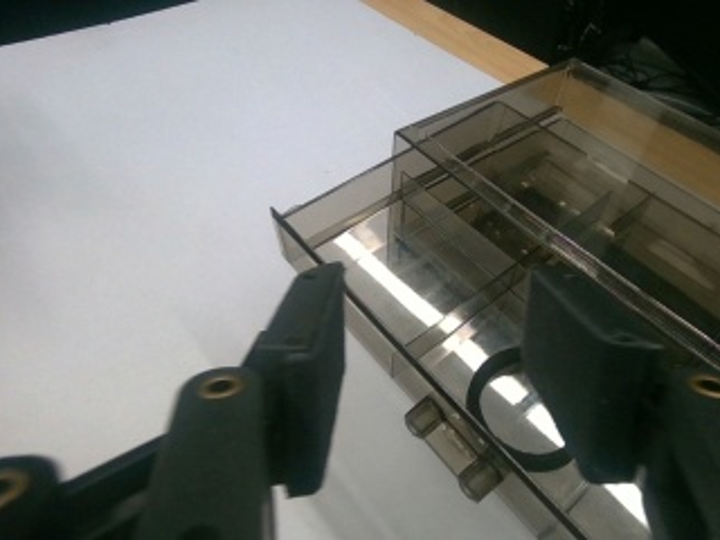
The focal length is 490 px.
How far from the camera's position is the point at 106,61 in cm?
47.1

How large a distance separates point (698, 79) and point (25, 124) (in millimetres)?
1877

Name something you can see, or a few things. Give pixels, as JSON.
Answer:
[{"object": "black ring", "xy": [505, 433]}]

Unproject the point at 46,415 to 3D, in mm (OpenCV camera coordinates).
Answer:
(-154, 71, 246)

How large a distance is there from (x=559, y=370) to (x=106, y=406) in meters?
0.236

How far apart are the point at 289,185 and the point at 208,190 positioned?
57 mm

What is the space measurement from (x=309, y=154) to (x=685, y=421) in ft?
1.146

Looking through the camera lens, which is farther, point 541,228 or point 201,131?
point 201,131

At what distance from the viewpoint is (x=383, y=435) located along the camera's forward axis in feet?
0.782

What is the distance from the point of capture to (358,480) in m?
0.225

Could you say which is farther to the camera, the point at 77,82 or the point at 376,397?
the point at 77,82

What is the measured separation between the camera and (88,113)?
1.361 feet

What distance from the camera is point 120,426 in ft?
0.795

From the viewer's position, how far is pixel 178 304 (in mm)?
289

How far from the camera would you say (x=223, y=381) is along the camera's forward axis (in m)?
0.066

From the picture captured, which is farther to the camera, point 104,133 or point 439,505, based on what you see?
point 104,133

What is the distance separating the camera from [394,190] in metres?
0.233

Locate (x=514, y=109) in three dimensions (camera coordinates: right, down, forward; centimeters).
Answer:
(8.3, -8.7, 25.9)
